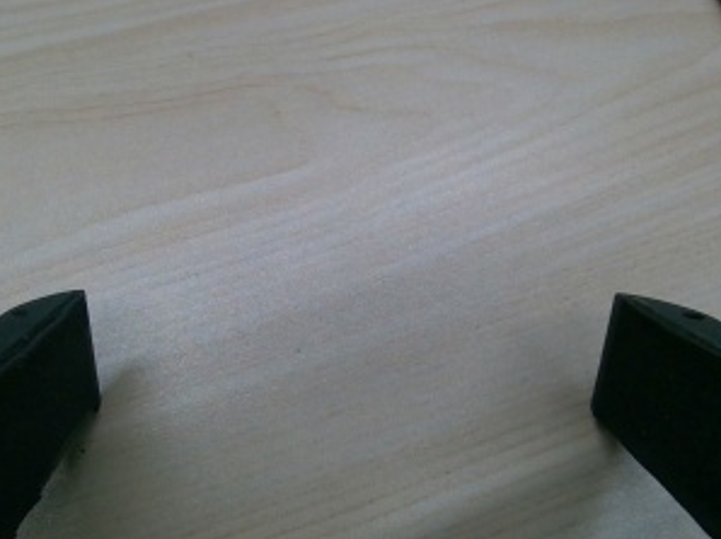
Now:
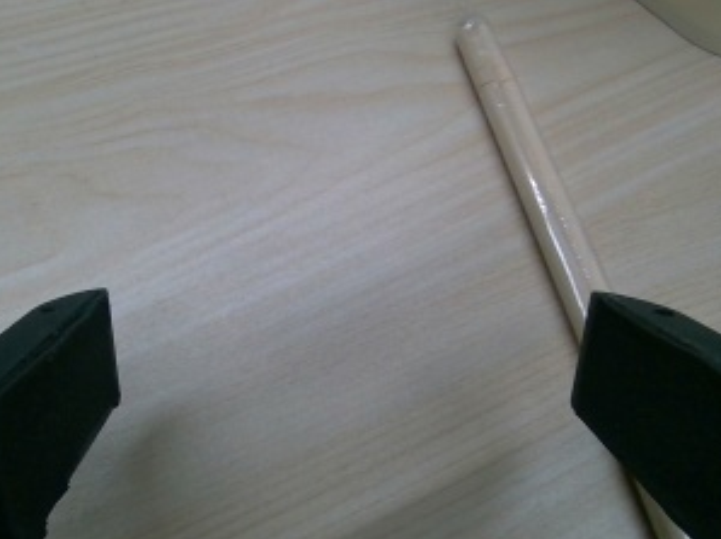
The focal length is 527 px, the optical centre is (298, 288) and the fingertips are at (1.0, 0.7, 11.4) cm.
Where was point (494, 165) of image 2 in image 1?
out of view
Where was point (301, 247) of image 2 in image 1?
[563, 171]
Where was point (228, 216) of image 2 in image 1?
[481, 135]
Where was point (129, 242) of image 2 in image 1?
[381, 155]
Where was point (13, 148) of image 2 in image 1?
[247, 59]
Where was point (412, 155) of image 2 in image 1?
[672, 84]
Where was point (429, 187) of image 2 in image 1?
[696, 117]
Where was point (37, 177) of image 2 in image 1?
[276, 88]
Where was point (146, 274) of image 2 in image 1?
[403, 187]
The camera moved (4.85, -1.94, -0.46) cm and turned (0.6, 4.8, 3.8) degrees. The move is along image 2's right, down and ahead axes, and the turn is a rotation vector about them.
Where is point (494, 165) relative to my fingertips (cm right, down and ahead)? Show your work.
Match in image 1: out of view, so can't triangulate
Depth by eye ≈ 14.4 cm
Right of the camera = (x - centre x) · depth / focal length = (494 - 298) · 14.4 / 527 = 5.4 cm
Down from the camera = (y - centre y) · depth / focal length = (165 - 288) · 14.4 / 527 = -3.4 cm
Offset = (right, down, depth) - fingertips = (5.4, -3.4, 14.4) - (1.0, 0.7, 11.4) = (4.4, -4.1, 3.0) cm
Between the fingers? no
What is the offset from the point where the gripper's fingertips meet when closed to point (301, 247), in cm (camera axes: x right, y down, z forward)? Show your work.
Match in image 1: (563, 171)
Lens distortion: small
Without the rotation = (563, 171) rotated by (-0.6, -4.8, -3.8) degrees = (502, 166)
Parallax in x = 502 - 301 = 201 px
Pixels from centre = 502 - 298 = 204 px
Depth = (focal length · move right - pixels from centre · move ahead) / parallax = (527 · 4.85 - 204 · (-0.46)) / 201 = (2555.95 - (-93.84)) / 201 = 2649.79 / 201 = 13.2 cm
Right of the camera = (x - centre x) · depth / focal length = (301 - 298) · 13.2 / 527 = 0.1 cm
Down from the camera = (y - centre y) · depth / focal length = (247 - 288) · 13.2 / 527 = -1.0 cm
Offset = (right, down, depth) - fingertips = (0.1, -1.0, 13.2) - (1.0, 0.7, 11.4) = (-0.9, -1.7, 1.8) cm
Between the fingers? no
